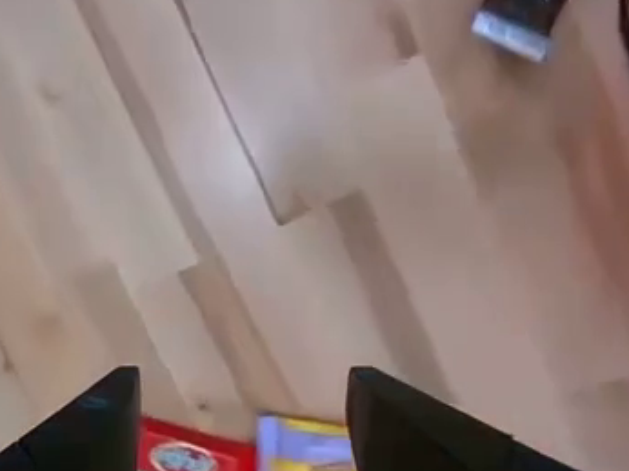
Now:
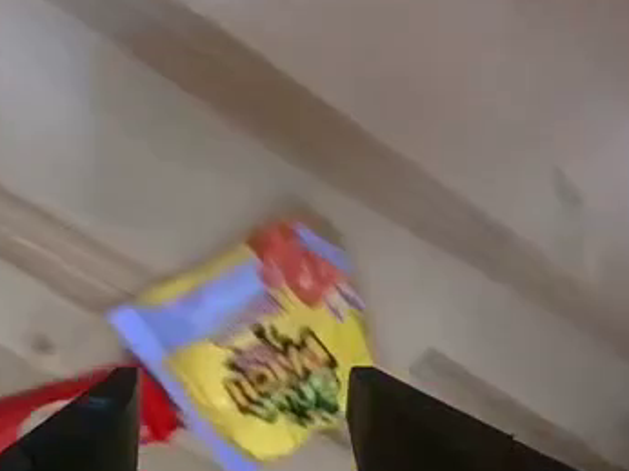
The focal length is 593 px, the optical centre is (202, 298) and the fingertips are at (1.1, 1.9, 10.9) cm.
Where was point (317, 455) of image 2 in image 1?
out of view
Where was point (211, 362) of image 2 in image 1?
out of view
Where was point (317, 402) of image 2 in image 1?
out of view
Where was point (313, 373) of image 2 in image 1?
out of view
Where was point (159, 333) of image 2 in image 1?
[279, 444]
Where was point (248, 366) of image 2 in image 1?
out of view
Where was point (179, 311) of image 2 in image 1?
[300, 440]
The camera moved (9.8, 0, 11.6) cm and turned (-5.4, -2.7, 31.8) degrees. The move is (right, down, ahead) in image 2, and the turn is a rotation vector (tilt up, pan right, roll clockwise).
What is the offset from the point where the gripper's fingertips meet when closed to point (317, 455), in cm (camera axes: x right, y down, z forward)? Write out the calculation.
Same point in image 1: out of view, so can't triangulate
Depth ≈ 22.8 cm
Right of the camera = (x - centre x) · depth / focal length = (317 - 202) · 22.8 / 593 = 4.4 cm
Down from the camera = (y - centre y) · depth / focal length = (455 - 298) · 22.8 / 593 = 6.0 cm
From the fingertips = (right, down, depth) - fingertips = (4.4, 6.0, 22.8) - (1.1, 1.9, 10.9) = (3.3, 4.1, 11.9) cm
Would the fingertips close on that exact spot? no
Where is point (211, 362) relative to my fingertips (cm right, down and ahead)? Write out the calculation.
Same point in image 1: out of view, so can't triangulate
Depth ≈ 20.4 cm
Right of the camera = (x - centre x) · depth / focal length = (211 - 202) · 20.4 / 593 = 0.3 cm
Down from the camera = (y - centre y) · depth / focal length = (362 - 298) · 20.4 / 593 = 2.2 cm
From the fingertips = (right, down, depth) - fingertips = (0.3, 2.2, 20.4) - (1.1, 1.9, 10.9) = (-0.8, 0.3, 9.5) cm
Would the fingertips close on that exact spot? no
